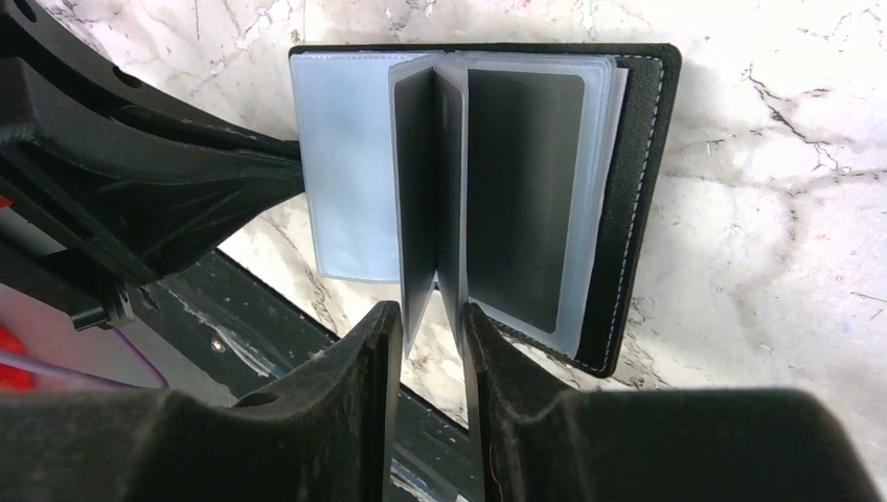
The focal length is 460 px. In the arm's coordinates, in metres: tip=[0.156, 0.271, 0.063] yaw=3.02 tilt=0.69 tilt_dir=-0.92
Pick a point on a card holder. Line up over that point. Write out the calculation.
Card holder: at (435, 143)
Where the gripper would land: (481, 268)
Offset right in the picture ~ -0.013 m
Offset up in the picture ~ 0.050 m
Picture right, in the arm's axes = (cos(yaw), sin(yaw)) = (cos(3.02), sin(3.02)) = (-0.993, 0.121)
Picture up, in the arm's axes = (-sin(yaw), cos(yaw)) = (-0.121, -0.993)
Move = offset right * picture right + offset up * picture up = -0.013 * (-0.993, 0.121) + 0.050 * (-0.121, -0.993) = (0.007, -0.051) m
New position = tip + move = (0.156, 0.271) + (0.007, -0.051) = (0.163, 0.220) m
Distance to move = sqrt(0.007**2 + (-0.051)**2) = 0.051 m
Lined up already (within 0.02 m)? 0.051 >= 0.02, so no
